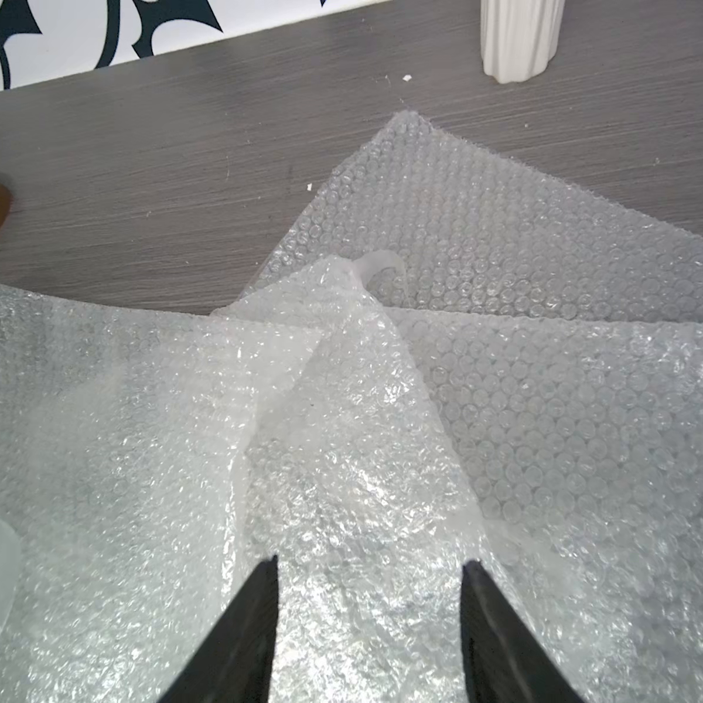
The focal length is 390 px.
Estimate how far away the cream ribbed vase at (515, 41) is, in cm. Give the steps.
Physical size ~ 5.5 cm
Edge pixels: (481, 41), (557, 41)
Size in pixels = 557 - 481 = 76 px
Distance from the camera = focal length * physical size / size in pixels = 390 * 5.5 / 76 = 28.2 cm
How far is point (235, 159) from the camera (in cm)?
36.4
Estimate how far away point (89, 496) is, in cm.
27.5
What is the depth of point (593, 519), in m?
0.201
